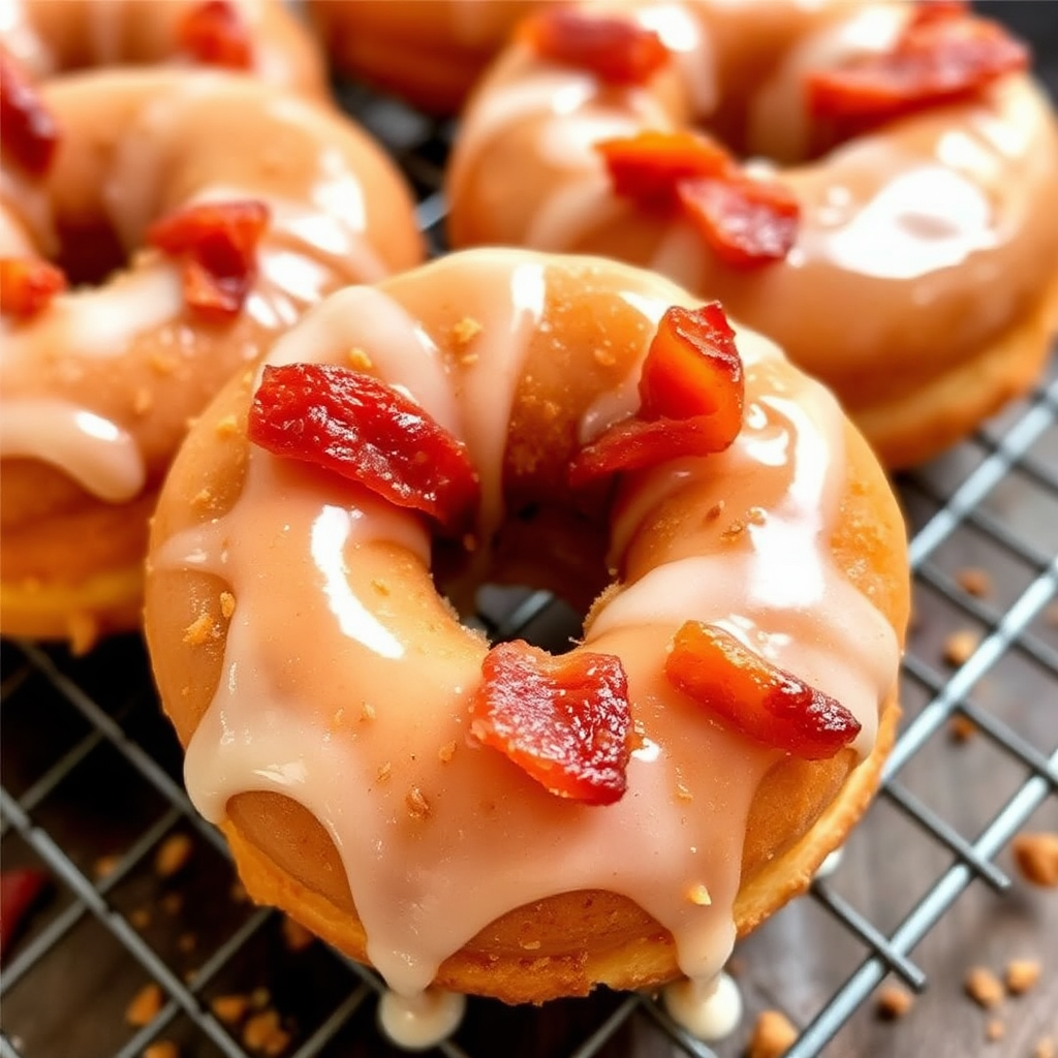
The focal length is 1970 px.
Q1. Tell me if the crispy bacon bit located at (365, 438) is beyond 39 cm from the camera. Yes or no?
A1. No

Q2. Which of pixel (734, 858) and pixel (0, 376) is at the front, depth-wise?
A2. pixel (734, 858)

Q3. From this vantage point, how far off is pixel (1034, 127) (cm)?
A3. 27.8

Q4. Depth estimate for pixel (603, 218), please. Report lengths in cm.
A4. 26.3

